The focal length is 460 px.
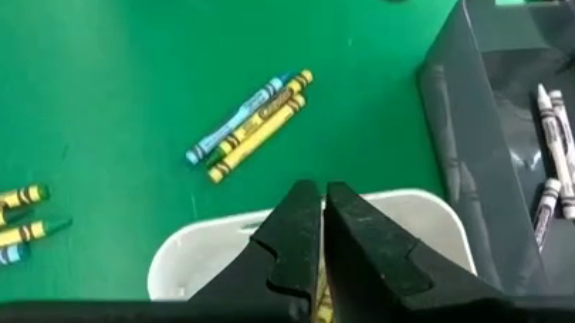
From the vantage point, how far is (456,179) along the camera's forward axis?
0.28m

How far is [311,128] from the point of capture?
0.973 ft

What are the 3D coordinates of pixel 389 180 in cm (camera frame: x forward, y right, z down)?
(29.4, 6.5, 1.2)

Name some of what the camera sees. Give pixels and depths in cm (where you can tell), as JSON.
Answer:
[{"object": "yellow crayon", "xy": [324, 319]}, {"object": "grey tray", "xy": [501, 47], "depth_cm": 32.1}]

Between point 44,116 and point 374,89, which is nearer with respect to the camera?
point 44,116

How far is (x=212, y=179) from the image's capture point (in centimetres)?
27.5

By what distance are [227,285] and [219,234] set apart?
0.14 metres

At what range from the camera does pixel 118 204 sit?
0.27m

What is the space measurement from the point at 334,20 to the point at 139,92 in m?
0.14

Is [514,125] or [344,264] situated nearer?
[344,264]

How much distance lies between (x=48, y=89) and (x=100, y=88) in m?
0.03

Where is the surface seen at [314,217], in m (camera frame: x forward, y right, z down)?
(0.085, 0.005, 0.010)

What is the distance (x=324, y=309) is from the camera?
25.9 cm

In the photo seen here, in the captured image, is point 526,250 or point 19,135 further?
point 19,135

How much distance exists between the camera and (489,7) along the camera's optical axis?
273 millimetres

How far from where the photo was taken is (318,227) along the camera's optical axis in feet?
0.27

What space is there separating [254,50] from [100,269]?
0.16 m

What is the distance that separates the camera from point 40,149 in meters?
0.27
